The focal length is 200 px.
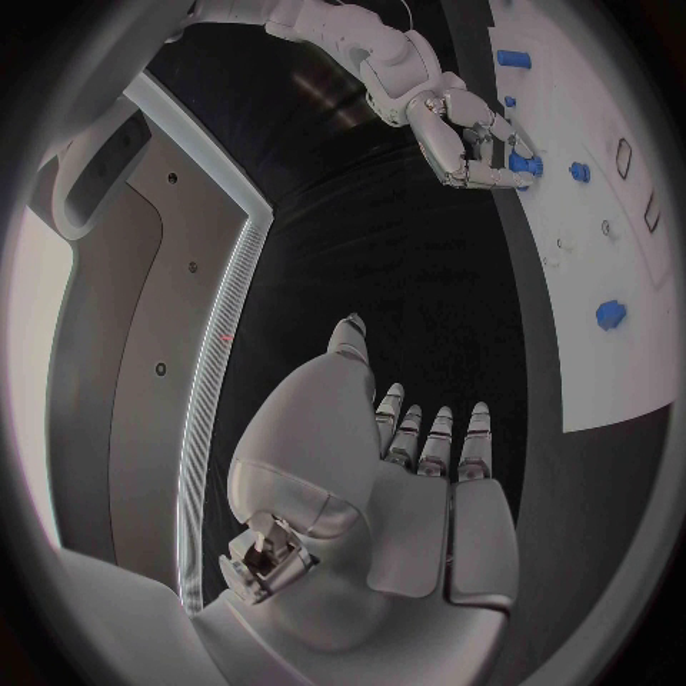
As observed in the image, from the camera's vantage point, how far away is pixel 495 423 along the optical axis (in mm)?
388

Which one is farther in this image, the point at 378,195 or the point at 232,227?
the point at 232,227

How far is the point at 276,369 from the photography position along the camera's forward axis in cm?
89.0

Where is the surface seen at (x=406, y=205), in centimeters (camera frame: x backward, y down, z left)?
(-79.0, -51.3, -27.4)

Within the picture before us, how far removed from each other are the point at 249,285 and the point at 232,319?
0.251 m

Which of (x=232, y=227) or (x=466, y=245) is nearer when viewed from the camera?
(x=466, y=245)

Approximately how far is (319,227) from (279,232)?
0.495m

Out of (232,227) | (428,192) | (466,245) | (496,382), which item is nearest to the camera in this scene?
(496,382)

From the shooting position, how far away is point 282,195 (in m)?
1.494

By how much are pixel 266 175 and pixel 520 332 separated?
191.8cm

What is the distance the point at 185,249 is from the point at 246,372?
2.825 ft

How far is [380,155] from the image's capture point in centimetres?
104.4

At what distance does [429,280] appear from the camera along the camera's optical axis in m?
0.621

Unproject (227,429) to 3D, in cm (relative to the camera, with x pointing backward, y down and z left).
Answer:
(-96.8, 41.0, 70.6)

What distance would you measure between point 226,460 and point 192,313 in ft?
2.645

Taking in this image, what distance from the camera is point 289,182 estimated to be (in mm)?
1381

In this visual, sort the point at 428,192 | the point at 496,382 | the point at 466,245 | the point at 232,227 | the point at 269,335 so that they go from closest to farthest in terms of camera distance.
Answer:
the point at 496,382
the point at 466,245
the point at 428,192
the point at 269,335
the point at 232,227

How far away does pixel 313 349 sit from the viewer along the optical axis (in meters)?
0.805

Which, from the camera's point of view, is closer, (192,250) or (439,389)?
(439,389)

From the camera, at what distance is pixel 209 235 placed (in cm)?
115.2

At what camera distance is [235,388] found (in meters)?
1.041

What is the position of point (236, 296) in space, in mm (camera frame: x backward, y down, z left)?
(-1268, -272, 815)

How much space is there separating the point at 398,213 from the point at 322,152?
2.721 feet
